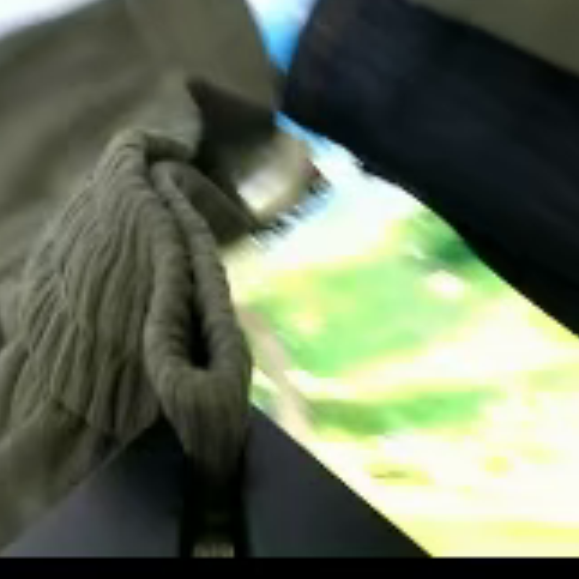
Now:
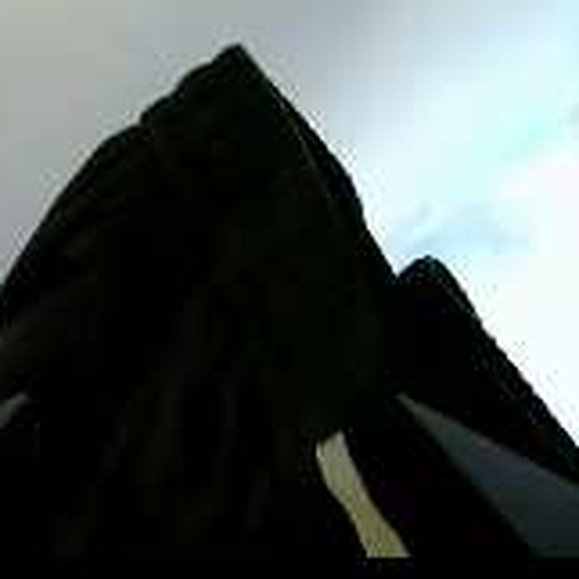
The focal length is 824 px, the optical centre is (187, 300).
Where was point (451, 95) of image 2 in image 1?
out of view
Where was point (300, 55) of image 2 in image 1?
out of view
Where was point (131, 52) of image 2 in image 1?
out of view
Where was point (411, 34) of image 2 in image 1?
out of view
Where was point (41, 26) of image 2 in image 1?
out of view
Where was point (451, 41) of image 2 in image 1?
out of view
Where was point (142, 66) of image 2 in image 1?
out of view
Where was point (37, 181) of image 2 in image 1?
out of view
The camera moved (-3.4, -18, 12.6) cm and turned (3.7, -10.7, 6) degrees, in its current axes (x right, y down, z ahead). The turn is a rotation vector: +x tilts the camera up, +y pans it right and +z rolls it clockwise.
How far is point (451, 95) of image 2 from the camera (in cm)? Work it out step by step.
Match in image 1: out of view, so can't triangulate
Estimated depth ≈ 31.7 cm
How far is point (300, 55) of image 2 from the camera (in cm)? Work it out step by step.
Match in image 1: out of view, so can't triangulate
Estimated depth ≈ 36.1 cm
